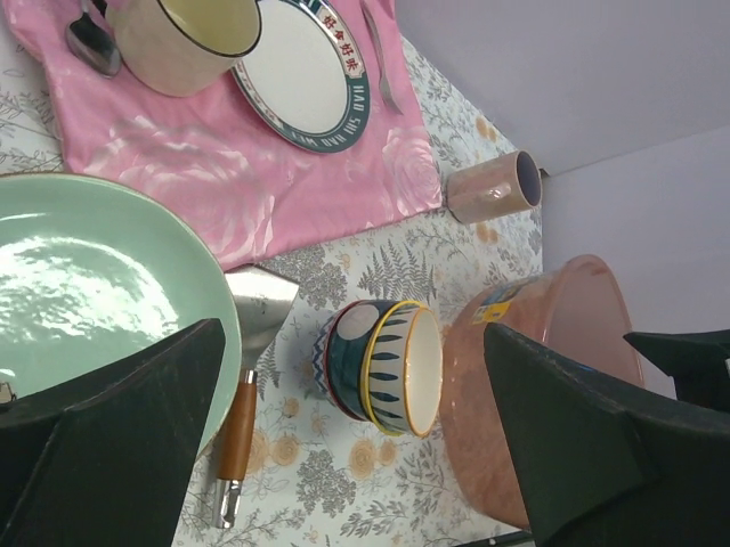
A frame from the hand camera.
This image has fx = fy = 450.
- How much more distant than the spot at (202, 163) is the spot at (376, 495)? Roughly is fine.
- 5 inches.
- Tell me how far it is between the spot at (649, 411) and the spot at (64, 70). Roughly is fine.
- 15 inches.
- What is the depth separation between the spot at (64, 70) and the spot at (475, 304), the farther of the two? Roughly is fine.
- 13 inches.
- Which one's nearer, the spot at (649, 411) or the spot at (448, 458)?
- The spot at (649, 411).
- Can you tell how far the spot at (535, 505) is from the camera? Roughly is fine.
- 4 inches.
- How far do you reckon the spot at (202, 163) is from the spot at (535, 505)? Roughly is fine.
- 14 inches.
